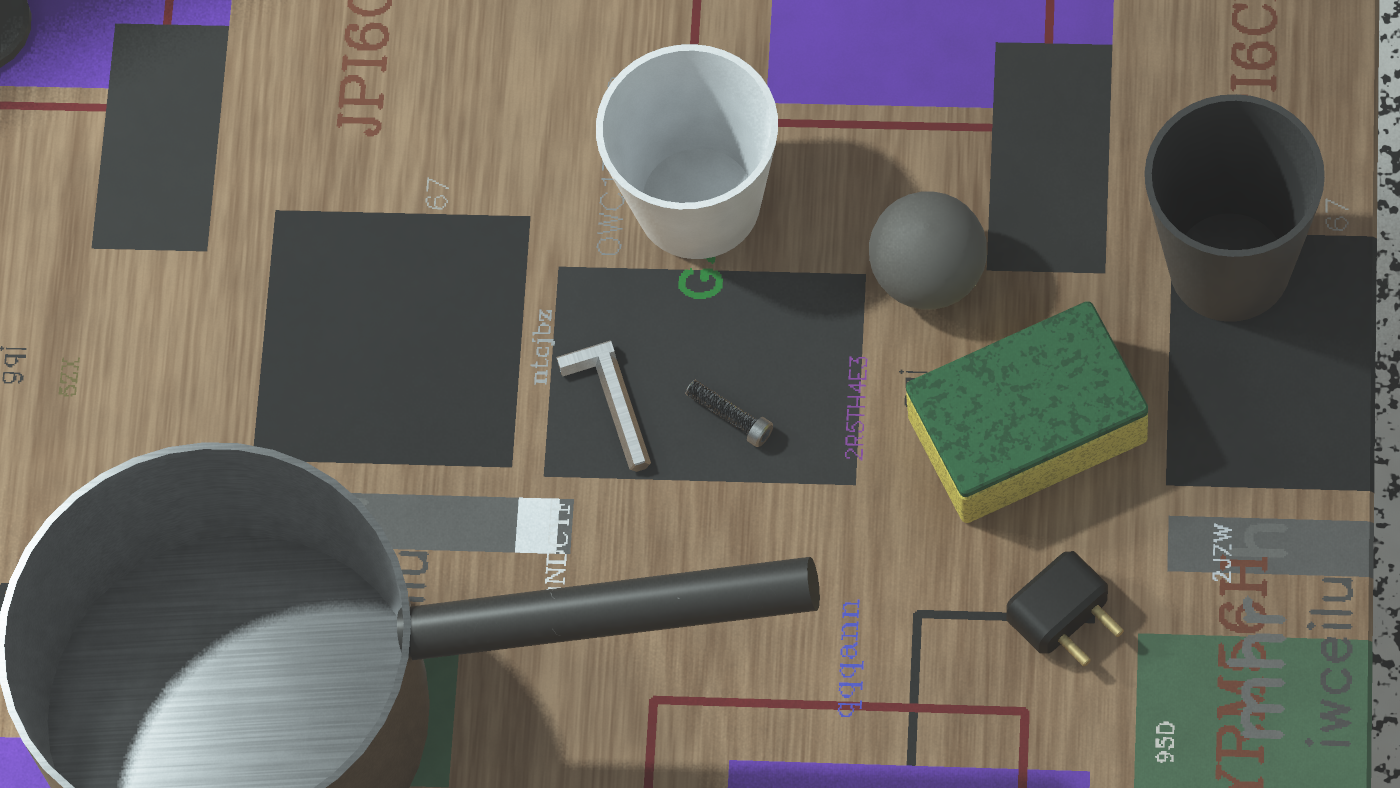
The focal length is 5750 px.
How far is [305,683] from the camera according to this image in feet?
7.97

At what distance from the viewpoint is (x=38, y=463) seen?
8.143ft

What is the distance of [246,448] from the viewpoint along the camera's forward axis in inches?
93.50

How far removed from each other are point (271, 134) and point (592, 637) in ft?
1.08

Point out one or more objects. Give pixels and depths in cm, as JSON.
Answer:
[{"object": "ball", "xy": [928, 250], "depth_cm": 244.2}, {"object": "sponge", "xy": [1027, 411], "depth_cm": 242.3}]

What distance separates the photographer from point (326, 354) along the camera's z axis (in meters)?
2.49

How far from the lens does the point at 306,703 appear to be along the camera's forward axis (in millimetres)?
2427

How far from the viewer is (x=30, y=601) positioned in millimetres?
2382

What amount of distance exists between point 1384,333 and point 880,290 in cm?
92.8

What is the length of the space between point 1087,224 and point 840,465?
0.15m

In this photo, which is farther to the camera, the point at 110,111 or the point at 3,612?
the point at 110,111

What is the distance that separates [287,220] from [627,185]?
0.17m

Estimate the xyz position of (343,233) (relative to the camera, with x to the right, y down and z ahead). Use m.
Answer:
(-0.156, -0.070, 2.516)

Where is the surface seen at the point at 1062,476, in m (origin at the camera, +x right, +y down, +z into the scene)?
(0.154, 0.035, 2.443)

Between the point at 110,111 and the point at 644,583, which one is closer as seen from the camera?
the point at 644,583

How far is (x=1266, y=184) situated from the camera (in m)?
2.46

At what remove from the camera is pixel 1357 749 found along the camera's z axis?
94.22 inches

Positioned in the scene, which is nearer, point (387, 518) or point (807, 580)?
point (807, 580)
